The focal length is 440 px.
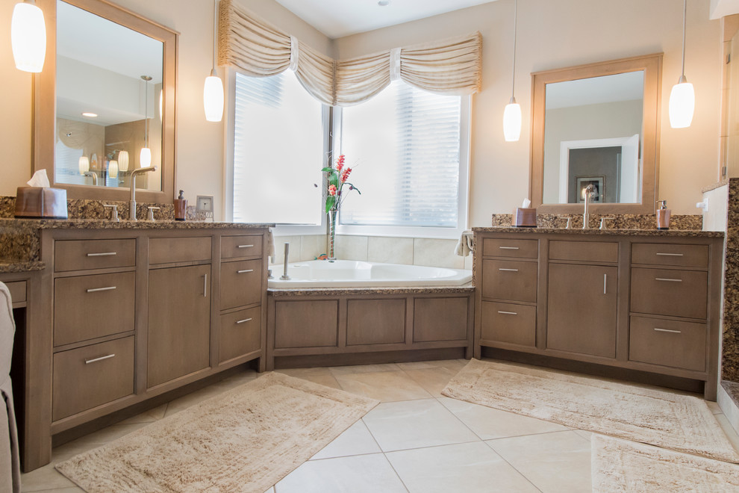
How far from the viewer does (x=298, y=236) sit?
3740 millimetres

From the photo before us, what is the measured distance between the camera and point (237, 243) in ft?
8.05

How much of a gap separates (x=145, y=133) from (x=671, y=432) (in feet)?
9.97

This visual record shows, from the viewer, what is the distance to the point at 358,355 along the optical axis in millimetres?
2834

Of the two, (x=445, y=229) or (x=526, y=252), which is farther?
(x=445, y=229)

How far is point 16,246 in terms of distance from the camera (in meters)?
1.61

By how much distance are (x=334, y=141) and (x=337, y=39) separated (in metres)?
0.94

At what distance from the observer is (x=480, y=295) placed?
2.96 meters

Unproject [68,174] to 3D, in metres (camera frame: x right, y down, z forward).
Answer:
(-1.48, -0.35, 2.17)

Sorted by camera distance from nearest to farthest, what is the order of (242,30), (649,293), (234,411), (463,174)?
(234,411) < (649,293) < (242,30) < (463,174)

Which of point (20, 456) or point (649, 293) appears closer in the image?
point (20, 456)

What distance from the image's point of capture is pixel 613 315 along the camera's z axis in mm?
2572

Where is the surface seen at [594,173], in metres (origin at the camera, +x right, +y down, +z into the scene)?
(1.57, -0.51, 3.06)

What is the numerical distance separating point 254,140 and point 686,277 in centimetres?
291

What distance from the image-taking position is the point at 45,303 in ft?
5.18

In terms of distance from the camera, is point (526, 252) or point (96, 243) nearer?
point (96, 243)

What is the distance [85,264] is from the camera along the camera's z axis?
173 centimetres

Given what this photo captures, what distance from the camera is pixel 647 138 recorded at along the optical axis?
291 cm

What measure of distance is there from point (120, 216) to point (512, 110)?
2.61 meters

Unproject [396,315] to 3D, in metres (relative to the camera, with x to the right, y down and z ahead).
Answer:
(0.18, 0.45, 2.85)

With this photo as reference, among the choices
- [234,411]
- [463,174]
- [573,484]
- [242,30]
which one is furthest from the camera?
[463,174]

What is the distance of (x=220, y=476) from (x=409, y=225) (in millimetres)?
2660

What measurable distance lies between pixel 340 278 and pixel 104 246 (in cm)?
210
